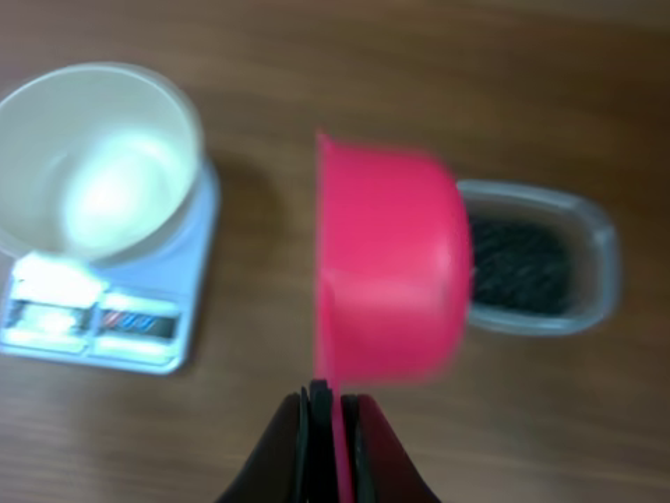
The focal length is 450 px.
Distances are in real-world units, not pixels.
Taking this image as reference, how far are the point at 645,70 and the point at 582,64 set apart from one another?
78 mm

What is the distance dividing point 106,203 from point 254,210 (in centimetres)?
13.2

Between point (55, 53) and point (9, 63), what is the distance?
4.7 cm

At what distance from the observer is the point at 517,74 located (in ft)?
1.715

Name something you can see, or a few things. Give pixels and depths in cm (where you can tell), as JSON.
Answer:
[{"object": "clear rounded-rectangular plastic tub", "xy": [600, 266]}, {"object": "small white square scale", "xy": [98, 322], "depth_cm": 37.6}, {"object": "round pink plastic scoop", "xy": [392, 266], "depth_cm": 12.0}, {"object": "round plain white bowl", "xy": [84, 159], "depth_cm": 40.4}]

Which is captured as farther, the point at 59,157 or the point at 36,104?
the point at 59,157

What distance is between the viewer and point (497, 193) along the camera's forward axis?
1.272 feet

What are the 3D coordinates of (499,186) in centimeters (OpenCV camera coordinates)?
(14.1, -5.6, 38.9)

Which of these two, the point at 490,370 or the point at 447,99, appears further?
the point at 447,99

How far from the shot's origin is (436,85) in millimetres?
508

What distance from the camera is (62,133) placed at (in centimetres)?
38.9

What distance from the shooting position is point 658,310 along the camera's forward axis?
0.442 m

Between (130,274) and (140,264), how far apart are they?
0.012 metres

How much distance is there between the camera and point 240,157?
0.459 meters

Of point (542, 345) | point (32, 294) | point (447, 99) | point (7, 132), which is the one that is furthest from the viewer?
point (447, 99)

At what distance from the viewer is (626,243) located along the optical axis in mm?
463

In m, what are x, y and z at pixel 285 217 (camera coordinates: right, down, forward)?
(-0.048, -0.033, 0.442)

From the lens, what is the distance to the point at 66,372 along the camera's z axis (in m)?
0.380
